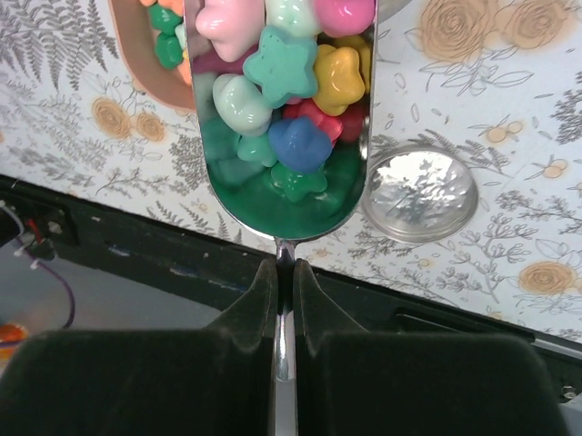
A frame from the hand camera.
greater camera distance (the point at (x=47, y=302), the point at (x=271, y=335)): The point at (x=47, y=302)
foreground pick, the point at (x=203, y=252) vs the point at (x=517, y=248): The point at (x=517, y=248)
lens-to-point at (x=426, y=165) distance: 26 centimetres
distance camera to the point at (x=243, y=131): 12 centimetres
depth at the point at (x=537, y=207): 26 centimetres
line length the point at (x=517, y=248) to the point at (x=243, y=131): 27 centimetres
